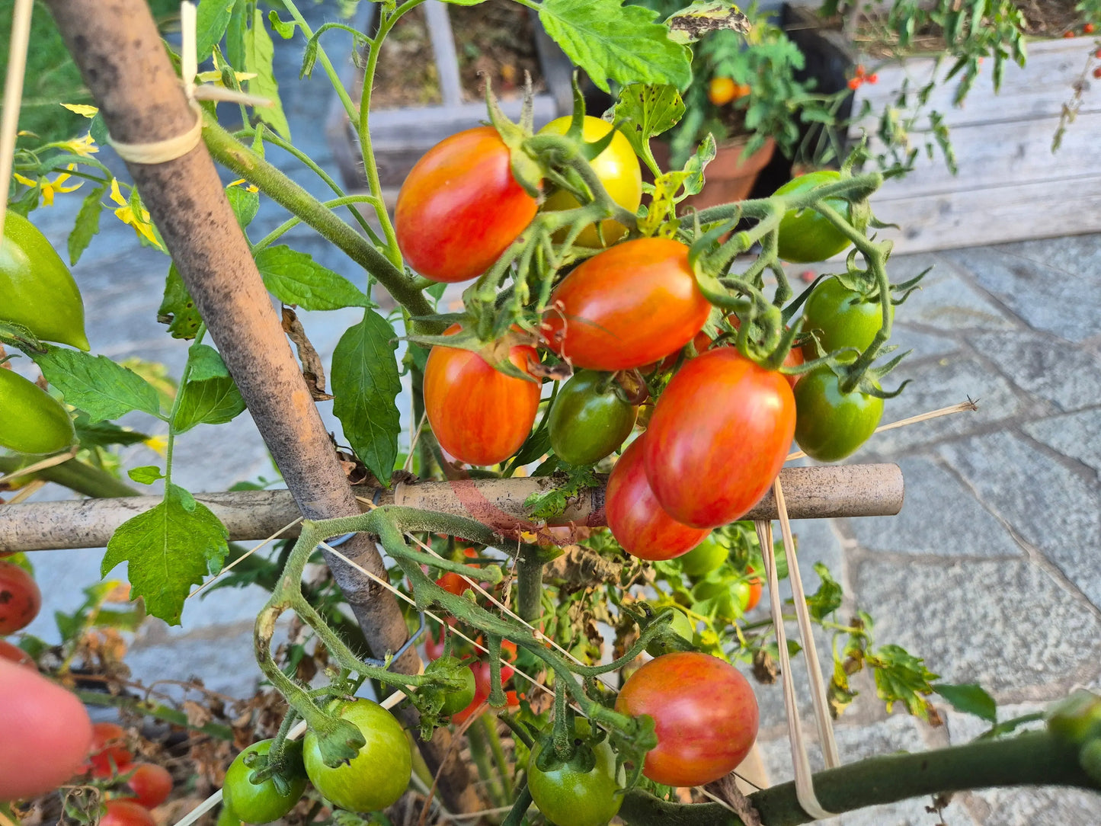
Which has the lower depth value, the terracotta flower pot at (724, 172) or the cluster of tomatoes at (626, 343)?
cluster of tomatoes
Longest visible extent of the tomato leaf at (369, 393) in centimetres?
5.7
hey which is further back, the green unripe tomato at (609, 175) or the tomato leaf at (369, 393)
tomato leaf
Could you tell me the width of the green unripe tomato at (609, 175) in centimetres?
3.4
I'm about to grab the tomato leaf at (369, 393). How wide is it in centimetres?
2.2
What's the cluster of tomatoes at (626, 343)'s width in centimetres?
13.1
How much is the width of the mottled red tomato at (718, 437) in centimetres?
3.6
